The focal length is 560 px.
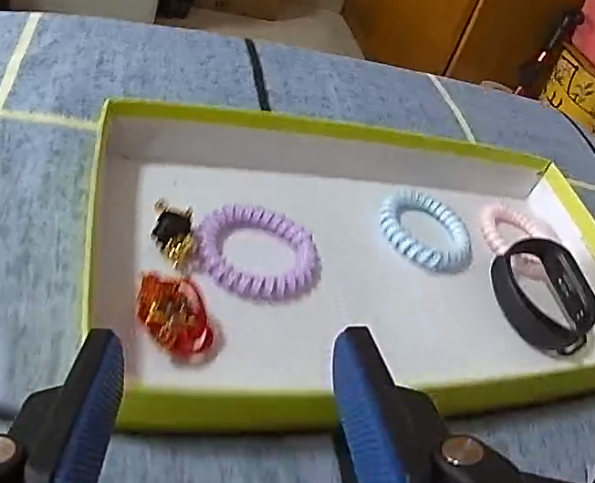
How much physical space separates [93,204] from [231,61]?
199mm

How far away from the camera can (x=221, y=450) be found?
185mm

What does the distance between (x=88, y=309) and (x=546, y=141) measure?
39.5cm

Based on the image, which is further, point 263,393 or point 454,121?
point 454,121

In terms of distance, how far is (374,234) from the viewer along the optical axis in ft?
0.942

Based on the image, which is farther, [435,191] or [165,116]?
[435,191]

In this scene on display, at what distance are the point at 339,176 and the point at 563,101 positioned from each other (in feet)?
3.240

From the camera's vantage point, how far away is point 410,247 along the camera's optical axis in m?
0.278

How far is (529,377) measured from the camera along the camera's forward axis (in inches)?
8.22

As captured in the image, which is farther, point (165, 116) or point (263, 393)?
point (165, 116)

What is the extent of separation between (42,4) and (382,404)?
4.659 ft

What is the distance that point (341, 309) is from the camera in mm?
245

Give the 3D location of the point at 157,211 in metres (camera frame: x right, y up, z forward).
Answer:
(-0.064, 0.014, 0.252)

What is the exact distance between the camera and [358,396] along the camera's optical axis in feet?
0.341

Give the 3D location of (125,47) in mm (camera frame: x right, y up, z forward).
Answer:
(-112, 128, 343)

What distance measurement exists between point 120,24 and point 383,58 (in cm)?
121.7

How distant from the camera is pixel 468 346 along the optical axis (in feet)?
0.828

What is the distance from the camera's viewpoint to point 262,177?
292 mm

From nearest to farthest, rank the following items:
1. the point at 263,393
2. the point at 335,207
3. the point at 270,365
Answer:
the point at 263,393, the point at 270,365, the point at 335,207

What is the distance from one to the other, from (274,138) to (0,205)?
140 mm

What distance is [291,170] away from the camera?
11.80 inches

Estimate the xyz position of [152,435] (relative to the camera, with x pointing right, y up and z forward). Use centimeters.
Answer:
(-4.8, -6.7, 18.0)

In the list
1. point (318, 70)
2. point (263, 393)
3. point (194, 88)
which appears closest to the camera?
point (263, 393)
